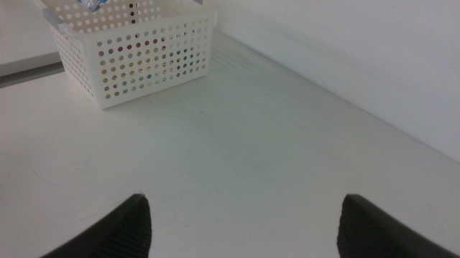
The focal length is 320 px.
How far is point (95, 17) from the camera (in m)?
0.643
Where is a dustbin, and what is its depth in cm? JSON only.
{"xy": [136, 53], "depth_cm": 54.0}
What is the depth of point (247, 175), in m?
0.477
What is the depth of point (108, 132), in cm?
52.7
